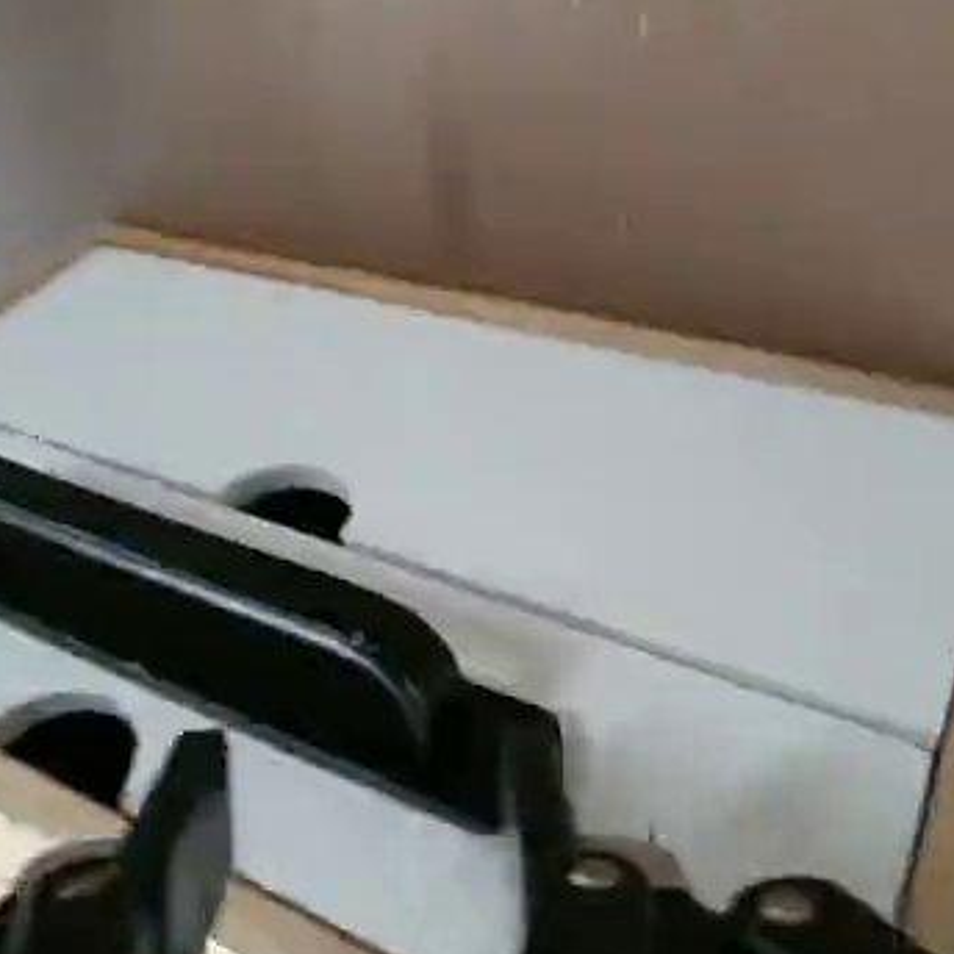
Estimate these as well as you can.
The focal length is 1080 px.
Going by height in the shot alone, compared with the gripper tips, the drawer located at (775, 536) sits higher.
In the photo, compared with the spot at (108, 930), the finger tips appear higher.
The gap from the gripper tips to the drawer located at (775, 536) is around 13.1 centimeters.
